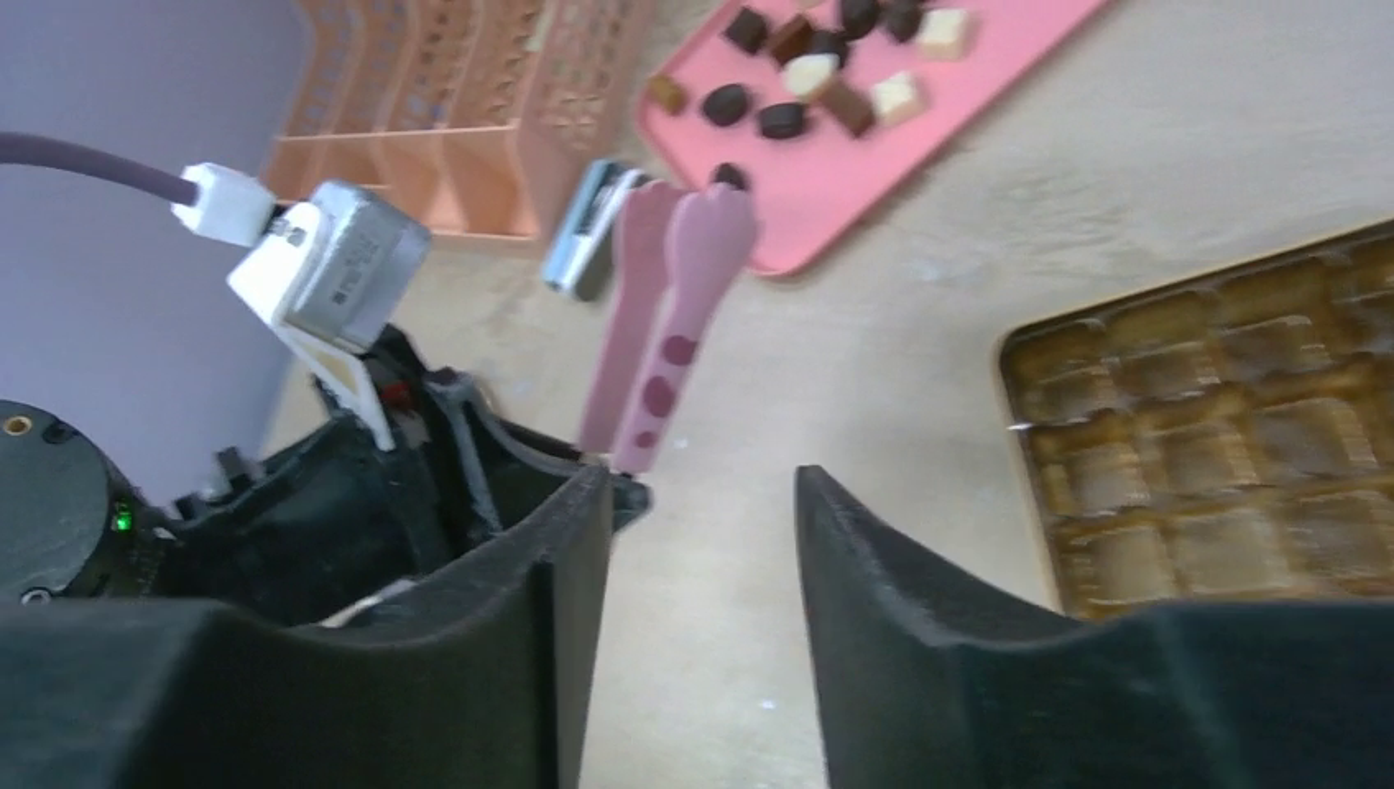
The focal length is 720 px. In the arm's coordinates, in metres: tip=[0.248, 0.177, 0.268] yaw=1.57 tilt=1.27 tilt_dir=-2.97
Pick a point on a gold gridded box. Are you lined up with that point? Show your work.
Gold gridded box: at (1202, 390)
Where the gripper would land if lowered straight down: (959, 578)
Offset right in the picture ≈ 0.117 m
Offset up in the picture ≈ 0.070 m
Picture right, in the arm's axes = (cos(yaw), sin(yaw)) = (cos(1.57), sin(1.57)) = (0.001, 1.000)
Picture up, in the arm's axes = (-sin(yaw), cos(yaw)) = (-1.000, 0.001)
Move = offset right × picture right + offset up × picture up = 0.117 × (0.001, 1.000) + 0.070 × (-1.000, 0.001) = (-0.070, 0.117) m
New position = tip + move = (0.248, 0.177) + (-0.070, 0.117) = (0.178, 0.294) m
Length of the move = √((-0.070)² + 0.117²) = 0.136 m
Lined up (within 0.02 m)? 0.136 ≥ 0.02, so no
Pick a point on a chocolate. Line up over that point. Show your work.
Chocolate: at (729, 99)
Where the gripper would land if lowered straight down: (959, 578)
Offset right in the picture ≈ -0.108 m
Offset up in the picture ≈ 0.323 m
Picture right, in the arm's axes = (cos(yaw), sin(yaw)) = (cos(1.57), sin(1.57)) = (0.001, 1.000)
Picture up, in the arm's axes = (-sin(yaw), cos(yaw)) = (-1.000, 0.001)
Move = offset right × picture right + offset up × picture up = -0.108 × (0.001, 1.000) + 0.323 × (-1.000, 0.001) = (-0.323, -0.108) m
New position = tip + move = (0.248, 0.177) + (-0.323, -0.108) = (-0.075, 0.069) m
Length of the move = √((-0.323)² + (-0.108)²) = 0.341 m
Already lined up (within 0.02 m)? 0.341 ≥ 0.02, so no
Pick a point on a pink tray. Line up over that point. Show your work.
Pink tray: at (826, 173)
Where the gripper would land if lowered straight down: (959, 578)
Offset right in the picture ≈ -0.050 m
Offset up in the picture ≈ 0.254 m
Picture right, in the arm's axes = (cos(yaw), sin(yaw)) = (cos(1.57), sin(1.57)) = (0.001, 1.000)
Picture up, in the arm's axes = (-sin(yaw), cos(yaw)) = (-1.000, 0.001)
Move = offset right × picture right + offset up × picture up = -0.050 × (0.001, 1.000) + 0.254 × (-1.000, 0.001) = (-0.254, -0.050) m
New position = tip + move = (0.248, 0.177) + (-0.254, -0.050) = (-0.006, 0.127) m
Length of the move = √((-0.254)² + (-0.050)²) = 0.259 m
Already lined up (within 0.02 m)? 0.259 ≥ 0.02, so no
